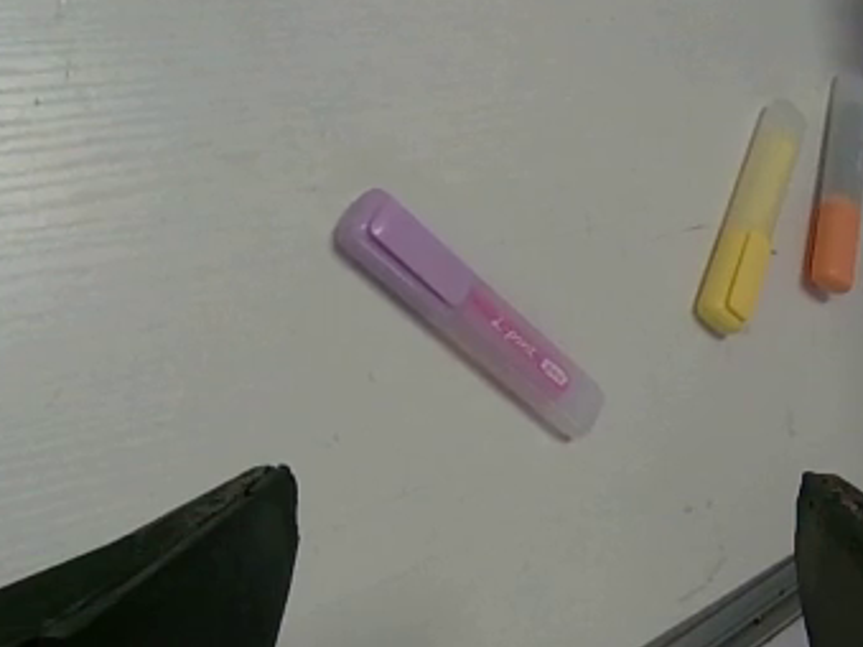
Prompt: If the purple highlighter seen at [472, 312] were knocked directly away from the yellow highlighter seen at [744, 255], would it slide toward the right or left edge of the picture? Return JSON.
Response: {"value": "left"}

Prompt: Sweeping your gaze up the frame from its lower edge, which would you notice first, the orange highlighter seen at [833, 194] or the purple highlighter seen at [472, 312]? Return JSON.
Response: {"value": "the purple highlighter"}

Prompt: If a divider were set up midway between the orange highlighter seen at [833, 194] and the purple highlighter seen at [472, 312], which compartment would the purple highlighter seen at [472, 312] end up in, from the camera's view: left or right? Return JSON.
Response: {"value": "left"}

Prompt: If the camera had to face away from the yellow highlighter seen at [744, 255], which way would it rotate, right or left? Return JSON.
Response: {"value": "left"}

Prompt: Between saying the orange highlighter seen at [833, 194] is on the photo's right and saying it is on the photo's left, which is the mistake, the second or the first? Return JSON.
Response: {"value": "the second"}

